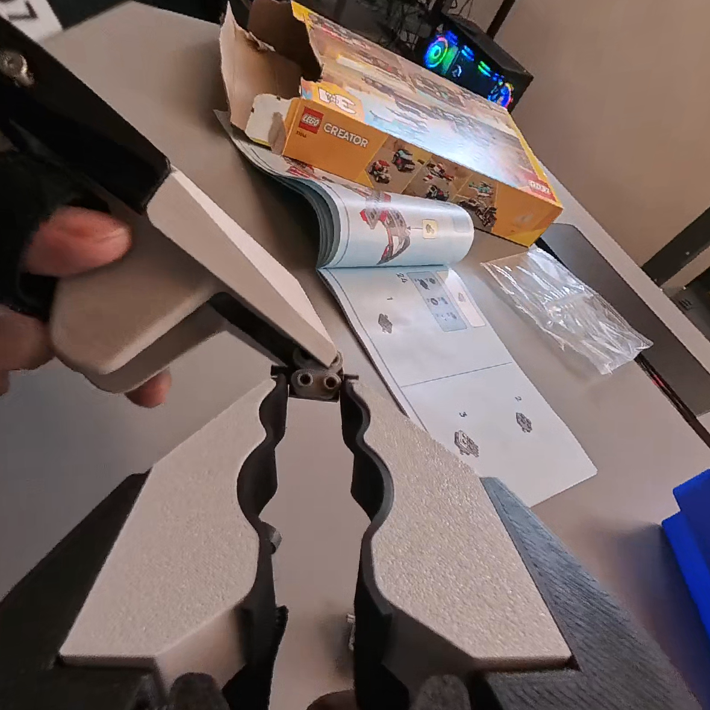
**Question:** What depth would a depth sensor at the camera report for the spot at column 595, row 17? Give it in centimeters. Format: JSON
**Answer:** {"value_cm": 267.6}

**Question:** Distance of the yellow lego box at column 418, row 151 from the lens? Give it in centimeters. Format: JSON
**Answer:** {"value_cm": 42.6}

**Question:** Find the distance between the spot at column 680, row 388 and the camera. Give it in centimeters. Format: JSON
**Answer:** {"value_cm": 46.7}

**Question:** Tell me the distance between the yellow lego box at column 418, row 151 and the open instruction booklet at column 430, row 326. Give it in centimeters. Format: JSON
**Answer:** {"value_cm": 16.1}

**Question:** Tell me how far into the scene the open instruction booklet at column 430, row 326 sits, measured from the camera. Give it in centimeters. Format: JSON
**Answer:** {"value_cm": 34.8}

